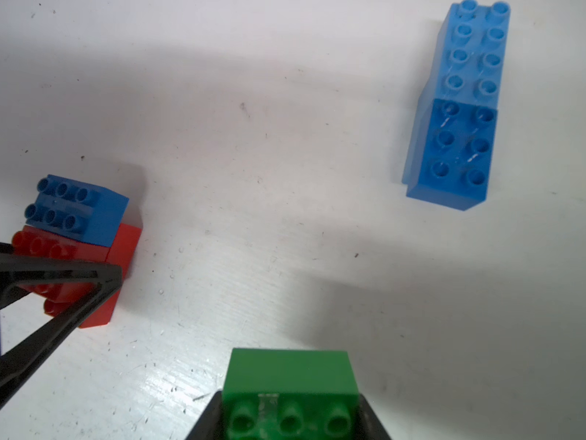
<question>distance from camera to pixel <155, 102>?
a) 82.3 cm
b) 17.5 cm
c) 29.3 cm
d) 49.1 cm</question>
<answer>b</answer>
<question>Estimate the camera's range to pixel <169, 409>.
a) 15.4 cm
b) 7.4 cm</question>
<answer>a</answer>
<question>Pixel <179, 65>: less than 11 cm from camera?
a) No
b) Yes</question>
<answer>a</answer>
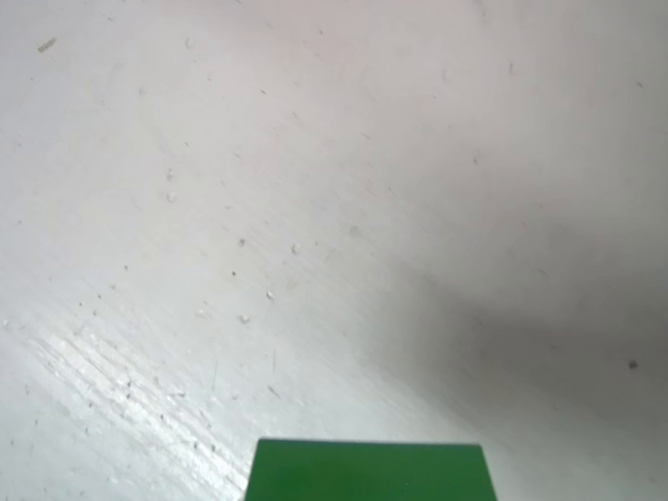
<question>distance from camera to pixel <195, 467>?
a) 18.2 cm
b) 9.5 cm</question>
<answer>a</answer>
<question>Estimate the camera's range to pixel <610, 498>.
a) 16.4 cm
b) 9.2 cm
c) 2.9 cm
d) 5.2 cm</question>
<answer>a</answer>
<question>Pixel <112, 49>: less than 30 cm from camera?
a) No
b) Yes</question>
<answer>b</answer>
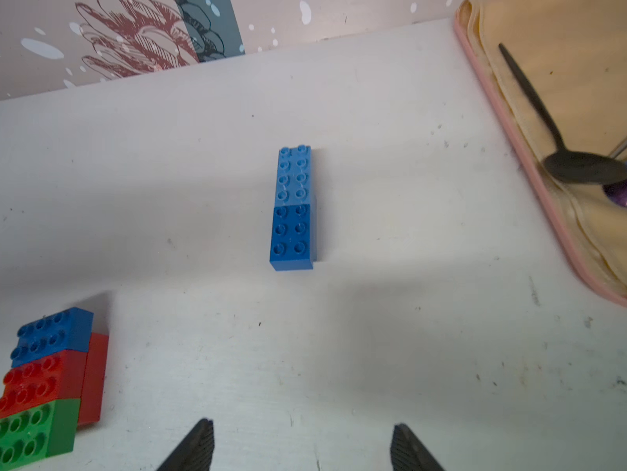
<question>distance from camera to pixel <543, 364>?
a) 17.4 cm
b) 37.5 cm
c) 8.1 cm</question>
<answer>a</answer>
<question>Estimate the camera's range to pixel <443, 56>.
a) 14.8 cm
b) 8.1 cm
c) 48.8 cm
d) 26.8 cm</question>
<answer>d</answer>
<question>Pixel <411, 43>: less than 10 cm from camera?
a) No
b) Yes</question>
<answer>a</answer>
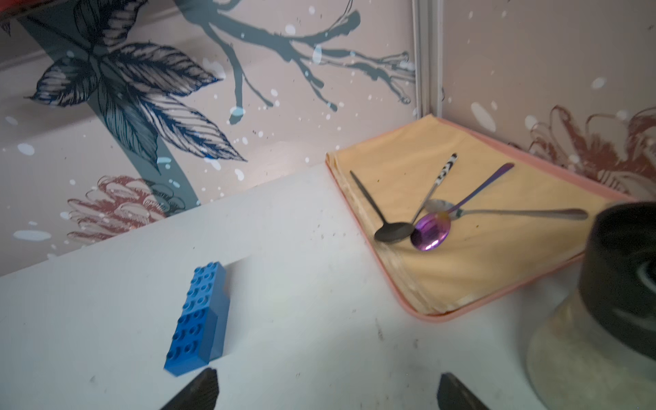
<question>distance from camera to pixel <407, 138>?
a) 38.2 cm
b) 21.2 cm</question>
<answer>a</answer>
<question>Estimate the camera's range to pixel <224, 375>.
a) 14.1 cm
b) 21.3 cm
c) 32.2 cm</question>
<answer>b</answer>
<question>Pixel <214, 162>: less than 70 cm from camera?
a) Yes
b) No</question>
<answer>a</answer>
